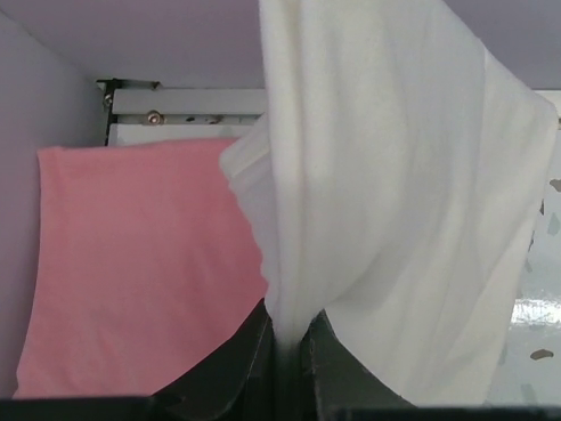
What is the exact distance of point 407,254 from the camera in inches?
7.11

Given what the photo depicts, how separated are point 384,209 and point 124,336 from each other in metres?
0.20

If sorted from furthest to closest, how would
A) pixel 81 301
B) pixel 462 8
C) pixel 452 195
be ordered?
pixel 81 301, pixel 462 8, pixel 452 195

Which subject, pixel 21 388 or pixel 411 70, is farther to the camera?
pixel 21 388

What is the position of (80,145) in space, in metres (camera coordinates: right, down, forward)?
(-0.155, -0.050, 0.362)

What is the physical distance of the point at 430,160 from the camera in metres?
0.19

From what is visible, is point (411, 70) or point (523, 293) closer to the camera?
point (411, 70)

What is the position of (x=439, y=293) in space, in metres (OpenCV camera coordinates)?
(0.069, 0.036, 0.185)

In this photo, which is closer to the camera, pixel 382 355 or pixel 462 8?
pixel 382 355

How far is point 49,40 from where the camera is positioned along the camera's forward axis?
0.32m

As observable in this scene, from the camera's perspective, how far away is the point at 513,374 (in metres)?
0.27

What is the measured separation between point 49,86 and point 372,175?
0.27 meters

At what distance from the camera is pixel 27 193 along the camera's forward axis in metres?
0.32

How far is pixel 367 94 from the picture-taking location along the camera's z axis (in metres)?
0.17

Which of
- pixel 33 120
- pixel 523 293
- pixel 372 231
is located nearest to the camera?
pixel 372 231

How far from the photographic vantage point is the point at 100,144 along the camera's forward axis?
369 millimetres

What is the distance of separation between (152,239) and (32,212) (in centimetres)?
8.9

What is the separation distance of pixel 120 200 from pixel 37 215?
0.207 ft

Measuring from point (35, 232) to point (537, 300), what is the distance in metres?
0.34

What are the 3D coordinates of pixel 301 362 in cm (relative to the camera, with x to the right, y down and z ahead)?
(0.4, 3.2, 9.1)

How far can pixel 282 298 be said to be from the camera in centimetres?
12.3

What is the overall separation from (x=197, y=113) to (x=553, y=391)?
316 millimetres

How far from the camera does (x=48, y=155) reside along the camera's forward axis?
328mm
